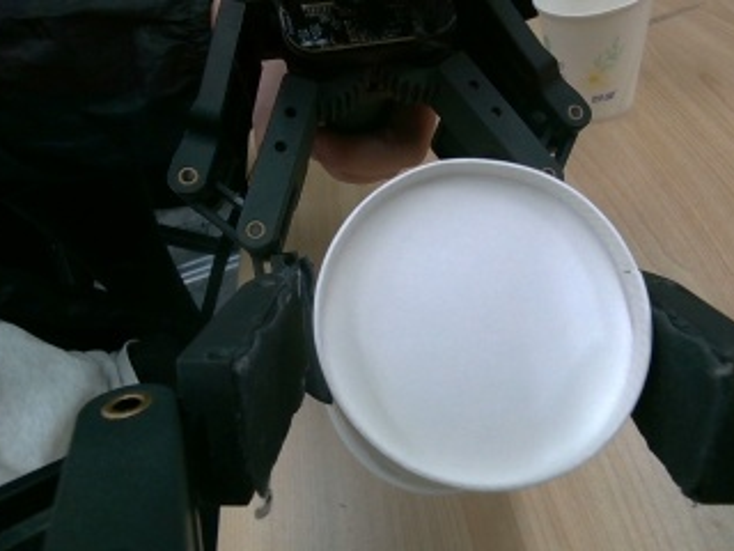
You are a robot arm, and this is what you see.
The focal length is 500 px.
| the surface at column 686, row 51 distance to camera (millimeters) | 343 |
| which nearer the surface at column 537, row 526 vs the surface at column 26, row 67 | surface at column 537, row 526 |
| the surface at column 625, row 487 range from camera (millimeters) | 190 |
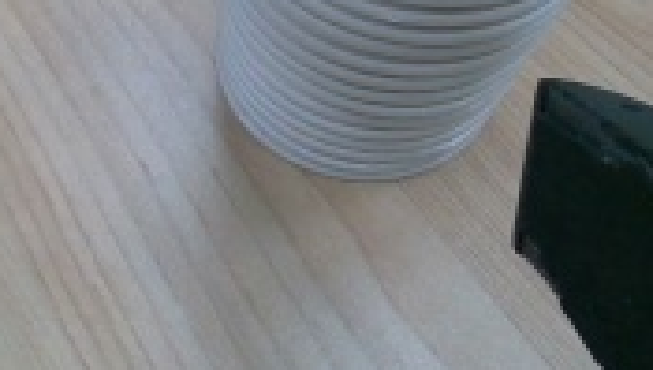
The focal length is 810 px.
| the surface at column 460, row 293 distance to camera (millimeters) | 194 |
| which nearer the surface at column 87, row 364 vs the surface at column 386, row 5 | surface at column 386, row 5 |
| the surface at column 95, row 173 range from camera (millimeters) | 192 |
